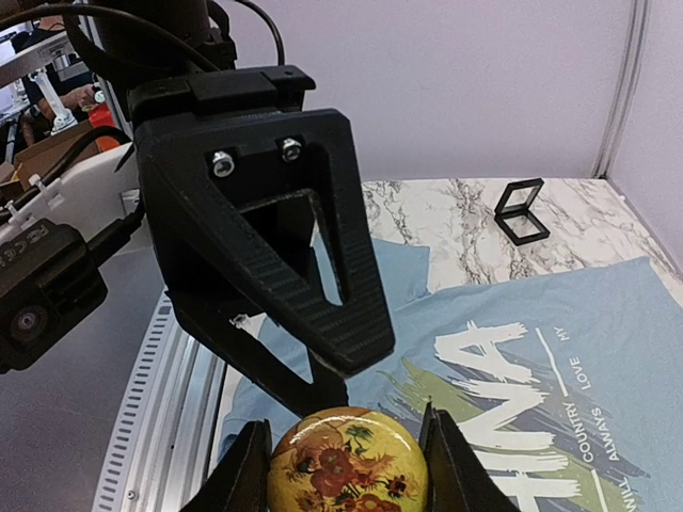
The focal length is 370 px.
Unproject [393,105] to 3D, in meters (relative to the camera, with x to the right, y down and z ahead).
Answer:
(0.110, -0.271, 0.630)

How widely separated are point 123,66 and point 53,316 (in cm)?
10.8

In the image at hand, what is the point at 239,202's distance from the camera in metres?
0.106

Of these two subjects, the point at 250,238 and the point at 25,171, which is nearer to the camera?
the point at 250,238

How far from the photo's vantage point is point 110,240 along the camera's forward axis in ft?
0.390

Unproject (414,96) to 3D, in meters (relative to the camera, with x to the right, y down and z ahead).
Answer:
(0.148, -0.284, 0.616)

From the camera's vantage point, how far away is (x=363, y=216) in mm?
104

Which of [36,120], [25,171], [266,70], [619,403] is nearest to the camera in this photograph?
[266,70]

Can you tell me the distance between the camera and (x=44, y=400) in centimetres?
36.5

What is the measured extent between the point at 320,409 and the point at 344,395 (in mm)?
11

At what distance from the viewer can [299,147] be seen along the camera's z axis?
0.350ft

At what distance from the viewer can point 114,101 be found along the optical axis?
1.938 feet

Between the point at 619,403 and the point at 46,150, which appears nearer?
the point at 619,403

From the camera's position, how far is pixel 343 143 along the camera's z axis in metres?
0.111

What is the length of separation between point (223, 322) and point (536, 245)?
0.516 meters

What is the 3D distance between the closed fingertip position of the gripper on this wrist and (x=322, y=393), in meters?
0.029

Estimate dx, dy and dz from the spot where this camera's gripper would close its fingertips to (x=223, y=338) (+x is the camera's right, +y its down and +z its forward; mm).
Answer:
(-41, -21, 34)

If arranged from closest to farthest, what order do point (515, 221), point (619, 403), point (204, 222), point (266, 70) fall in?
point (204, 222) < point (266, 70) < point (619, 403) < point (515, 221)

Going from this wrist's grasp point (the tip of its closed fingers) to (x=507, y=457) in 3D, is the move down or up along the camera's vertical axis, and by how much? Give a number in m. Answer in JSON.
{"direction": "down", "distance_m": 0.148}

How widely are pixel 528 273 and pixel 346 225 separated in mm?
459

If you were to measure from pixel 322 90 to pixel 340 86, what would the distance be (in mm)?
33

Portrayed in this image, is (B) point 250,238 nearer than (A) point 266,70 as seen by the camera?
Yes

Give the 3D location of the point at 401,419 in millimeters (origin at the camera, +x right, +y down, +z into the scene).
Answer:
(69, 167, 339)

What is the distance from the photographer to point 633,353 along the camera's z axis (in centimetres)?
34.7

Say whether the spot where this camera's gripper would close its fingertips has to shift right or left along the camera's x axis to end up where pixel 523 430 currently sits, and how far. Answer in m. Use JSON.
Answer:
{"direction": "right", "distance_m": 0.193}

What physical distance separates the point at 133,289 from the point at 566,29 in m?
0.875

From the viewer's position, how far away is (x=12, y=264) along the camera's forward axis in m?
0.084
